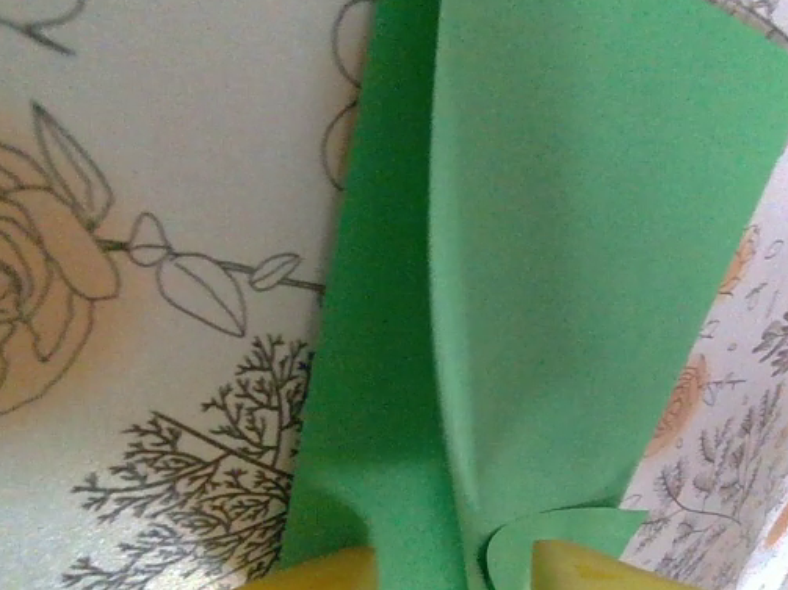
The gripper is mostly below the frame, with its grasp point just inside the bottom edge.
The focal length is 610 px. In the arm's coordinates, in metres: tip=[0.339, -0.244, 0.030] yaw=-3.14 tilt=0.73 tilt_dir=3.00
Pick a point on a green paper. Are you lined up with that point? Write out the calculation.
Green paper: at (555, 388)
Spot straight below the gripper: (418, 539)
Offset right in the picture ≈ 0.031 m
Offset up in the picture ≈ 0.016 m
Picture right, in the arm's axes = (cos(yaw), sin(yaw)) = (cos(-3.14), sin(-3.14)) = (-1.000, -0.002)
Picture up, in the arm's axes = (-sin(yaw), cos(yaw)) = (0.002, -1.000)
Move = offset right × picture right + offset up × picture up = 0.031 × (-1.000, -0.002) + 0.016 × (0.002, -1.000) = (-0.031, -0.016) m
New position = tip + move = (0.339, -0.244) + (-0.031, -0.016) = (0.308, -0.260) m
Length of the move = √((-0.031)² + (-0.016)²) = 0.035 m
Lined up (within 0.02 m)? 0.035 ≥ 0.02, so no
